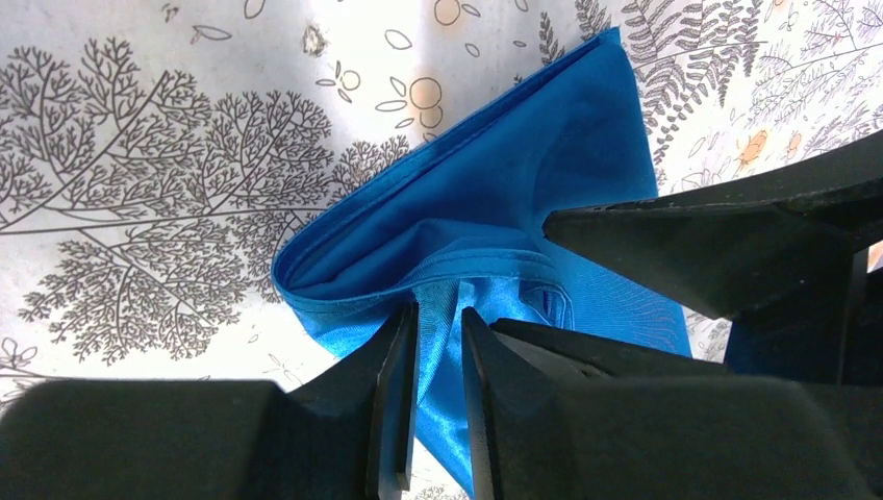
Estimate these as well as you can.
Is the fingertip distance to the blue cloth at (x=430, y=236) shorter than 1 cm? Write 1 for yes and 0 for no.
0
